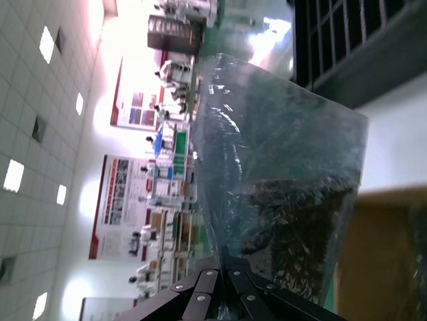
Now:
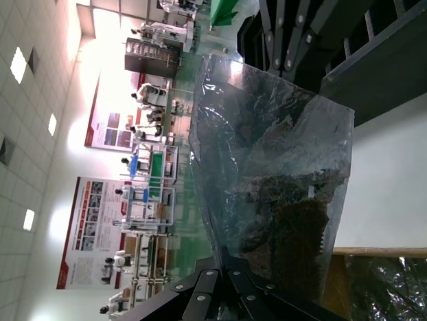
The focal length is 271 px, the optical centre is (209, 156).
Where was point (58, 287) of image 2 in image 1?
[89, 258]
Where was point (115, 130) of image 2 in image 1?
[139, 109]
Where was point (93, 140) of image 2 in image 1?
[118, 119]
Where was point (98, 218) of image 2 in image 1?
[125, 195]
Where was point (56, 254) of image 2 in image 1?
[87, 227]
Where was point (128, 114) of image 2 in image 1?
[151, 93]
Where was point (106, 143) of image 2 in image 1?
[130, 122]
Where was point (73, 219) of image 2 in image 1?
[101, 195]
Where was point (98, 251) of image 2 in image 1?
[125, 226]
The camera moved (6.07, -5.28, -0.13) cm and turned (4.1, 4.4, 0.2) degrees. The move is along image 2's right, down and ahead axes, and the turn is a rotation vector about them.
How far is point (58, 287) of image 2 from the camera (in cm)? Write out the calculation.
Match in image 1: (89, 258)
Lens distortion: small
With the camera's turn undone = (89, 258) rotated by (-4.1, -4.4, -0.2) degrees = (59, 286)
Shift in x = 59 − 58 = 1 px, too small to triangulate
Depth ≈ 578.7 cm
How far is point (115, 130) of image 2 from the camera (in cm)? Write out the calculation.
Match in image 1: (139, 109)
Lens distortion: small
With the camera's turn undone = (139, 109) rotated by (-4.1, -4.4, -0.2) degrees = (117, 128)
Shift in x = 117 − 115 = 2 px, too small to triangulate
Depth ≈ 670.5 cm
